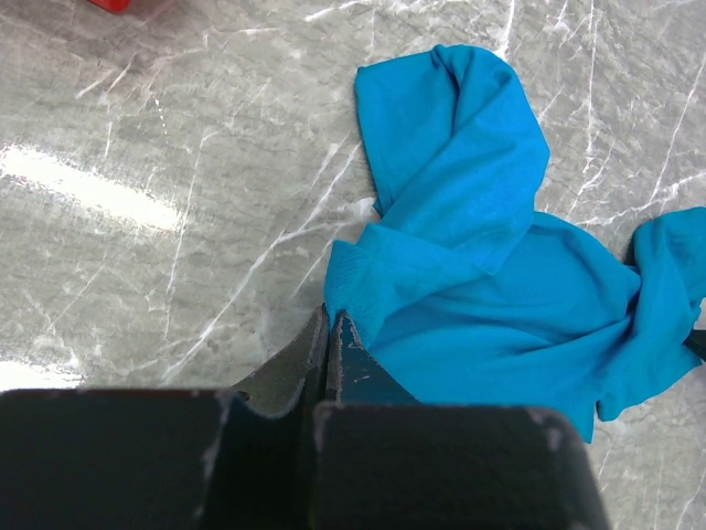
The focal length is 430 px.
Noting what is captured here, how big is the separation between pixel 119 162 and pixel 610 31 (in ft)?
1.534

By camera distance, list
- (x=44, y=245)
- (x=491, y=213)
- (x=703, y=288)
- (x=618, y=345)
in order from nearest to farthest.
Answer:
(x=44, y=245)
(x=491, y=213)
(x=618, y=345)
(x=703, y=288)

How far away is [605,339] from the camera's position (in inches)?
14.08

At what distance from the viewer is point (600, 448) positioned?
15.57 inches

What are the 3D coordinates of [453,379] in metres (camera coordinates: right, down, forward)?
(0.073, 0.079, 0.307)

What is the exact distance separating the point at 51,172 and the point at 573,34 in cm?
44.2

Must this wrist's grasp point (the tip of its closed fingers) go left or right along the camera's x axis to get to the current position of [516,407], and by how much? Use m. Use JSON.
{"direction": "right", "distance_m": 0.019}

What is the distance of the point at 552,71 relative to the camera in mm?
388

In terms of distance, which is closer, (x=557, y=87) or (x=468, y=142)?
(x=468, y=142)

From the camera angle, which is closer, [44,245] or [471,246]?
[44,245]

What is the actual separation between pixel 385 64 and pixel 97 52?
0.181 meters

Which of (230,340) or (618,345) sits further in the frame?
(618,345)

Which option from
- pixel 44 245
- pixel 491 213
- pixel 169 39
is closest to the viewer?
pixel 44 245

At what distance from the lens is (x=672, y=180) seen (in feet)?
1.520

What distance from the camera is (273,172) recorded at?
0.894 feet

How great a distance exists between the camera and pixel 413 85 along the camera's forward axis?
1.016ft

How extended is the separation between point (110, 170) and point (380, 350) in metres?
0.190

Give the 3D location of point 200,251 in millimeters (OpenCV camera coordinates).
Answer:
(-88, -10, 252)

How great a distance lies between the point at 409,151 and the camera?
29.9 cm

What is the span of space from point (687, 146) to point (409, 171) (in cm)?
38.9

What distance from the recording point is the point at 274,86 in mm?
275

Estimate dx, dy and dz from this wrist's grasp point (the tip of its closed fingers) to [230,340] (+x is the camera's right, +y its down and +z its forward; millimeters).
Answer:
(-66, 26, 108)

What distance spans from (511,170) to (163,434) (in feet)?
1.001

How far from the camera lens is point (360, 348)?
106mm

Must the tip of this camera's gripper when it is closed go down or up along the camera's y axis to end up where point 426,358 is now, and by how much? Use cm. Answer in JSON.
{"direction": "down", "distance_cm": 4.5}

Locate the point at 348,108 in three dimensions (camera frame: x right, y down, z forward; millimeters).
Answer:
(-2, -110, 297)

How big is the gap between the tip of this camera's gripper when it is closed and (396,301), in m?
0.095
